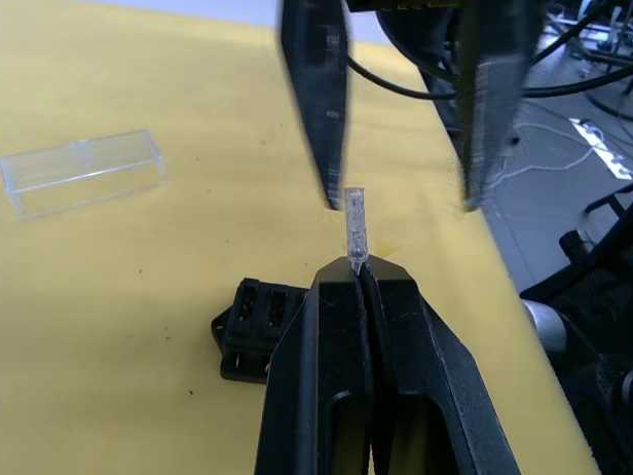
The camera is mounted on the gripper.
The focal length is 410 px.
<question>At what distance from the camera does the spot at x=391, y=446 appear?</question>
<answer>About 0.063 m from the camera.</answer>
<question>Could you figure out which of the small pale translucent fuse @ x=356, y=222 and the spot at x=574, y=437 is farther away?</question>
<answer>The spot at x=574, y=437 is the farther one.</answer>
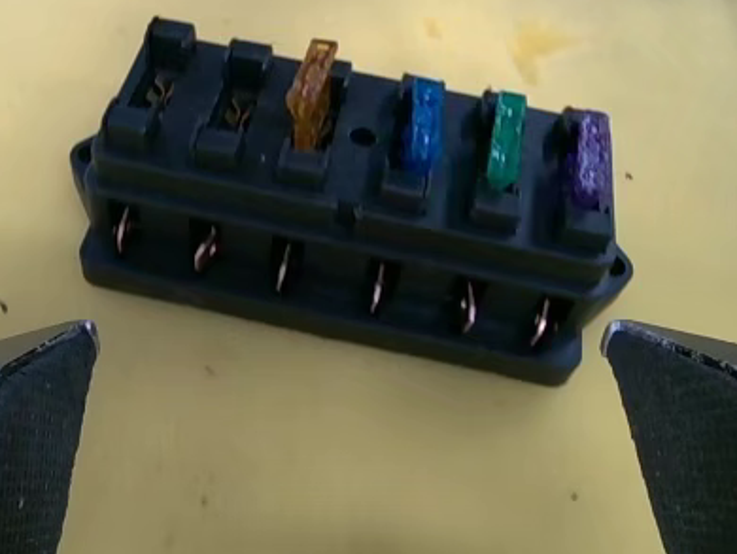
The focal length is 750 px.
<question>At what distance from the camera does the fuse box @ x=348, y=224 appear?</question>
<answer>About 0.132 m from the camera.</answer>
